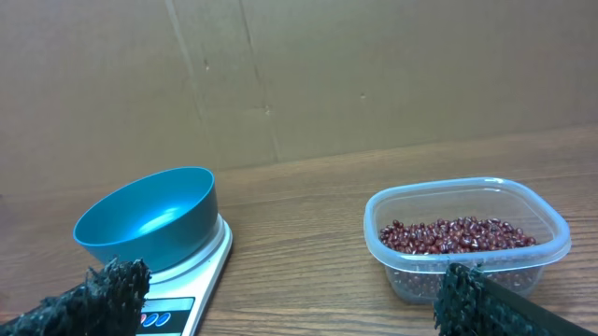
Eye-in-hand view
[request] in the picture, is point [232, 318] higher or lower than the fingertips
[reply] Lower.
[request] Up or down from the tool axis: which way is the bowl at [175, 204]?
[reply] Down.
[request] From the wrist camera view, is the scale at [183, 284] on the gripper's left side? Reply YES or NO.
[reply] YES.
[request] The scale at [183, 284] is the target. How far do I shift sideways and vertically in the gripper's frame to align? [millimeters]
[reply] Left: 129 mm, down: 191 mm.
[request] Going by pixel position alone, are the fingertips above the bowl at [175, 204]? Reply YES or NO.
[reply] NO.
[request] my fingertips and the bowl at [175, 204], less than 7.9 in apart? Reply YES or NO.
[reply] NO.
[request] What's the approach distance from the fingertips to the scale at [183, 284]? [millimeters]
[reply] About 182 mm.
